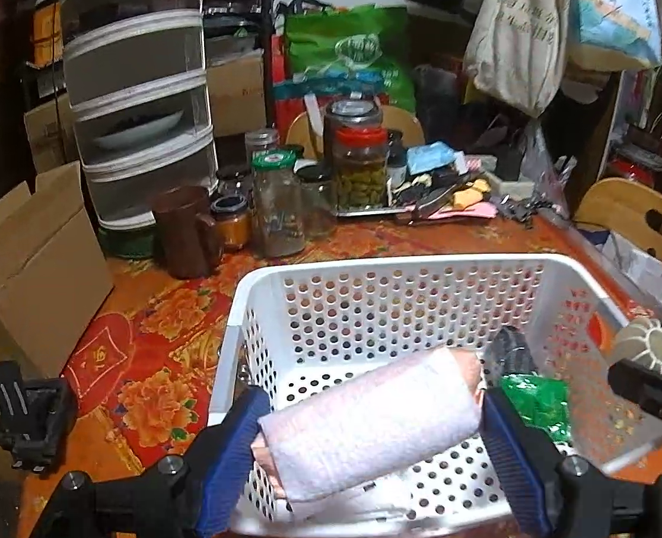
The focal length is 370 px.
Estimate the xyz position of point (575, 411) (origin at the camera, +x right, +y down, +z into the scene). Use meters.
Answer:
(0.225, 0.131, 0.264)

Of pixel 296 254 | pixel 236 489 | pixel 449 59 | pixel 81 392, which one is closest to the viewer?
pixel 236 489

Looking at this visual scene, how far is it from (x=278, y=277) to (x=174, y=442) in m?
0.19

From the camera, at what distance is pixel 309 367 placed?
35.1 cm

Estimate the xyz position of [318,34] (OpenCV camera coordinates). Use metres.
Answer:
(-0.055, -0.688, 0.911)

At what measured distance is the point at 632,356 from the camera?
4.90 inches

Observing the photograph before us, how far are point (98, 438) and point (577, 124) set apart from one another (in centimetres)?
131.8

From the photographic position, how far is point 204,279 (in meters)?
0.50

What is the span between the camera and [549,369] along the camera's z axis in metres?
0.31

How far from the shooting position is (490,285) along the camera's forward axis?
0.32m

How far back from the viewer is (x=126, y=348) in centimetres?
39.6

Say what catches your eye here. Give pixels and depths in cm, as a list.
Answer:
- salmon core (377, 424): 9.5 cm
- white perforated plastic basket (382, 270): 30.4 cm
- red floral tablecloth (156, 389): 34.7 cm

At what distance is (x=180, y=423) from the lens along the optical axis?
313 mm

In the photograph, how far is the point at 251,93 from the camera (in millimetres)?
861

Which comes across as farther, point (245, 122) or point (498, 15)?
point (245, 122)

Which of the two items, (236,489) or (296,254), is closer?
(236,489)

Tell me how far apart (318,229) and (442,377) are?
473 millimetres

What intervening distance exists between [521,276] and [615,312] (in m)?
0.10
